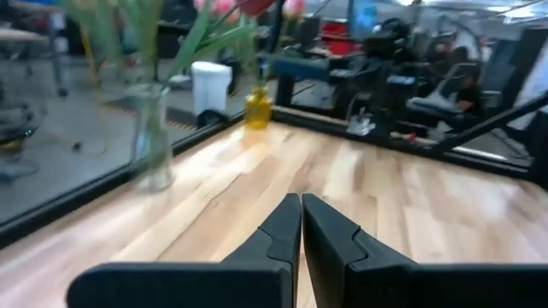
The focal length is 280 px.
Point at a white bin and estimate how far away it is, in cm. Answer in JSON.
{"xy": [211, 74], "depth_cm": 321.1}
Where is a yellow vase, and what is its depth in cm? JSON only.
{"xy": [258, 115], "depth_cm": 70.4}
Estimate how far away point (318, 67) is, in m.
1.047
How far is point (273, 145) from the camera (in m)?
0.628
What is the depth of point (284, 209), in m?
0.089
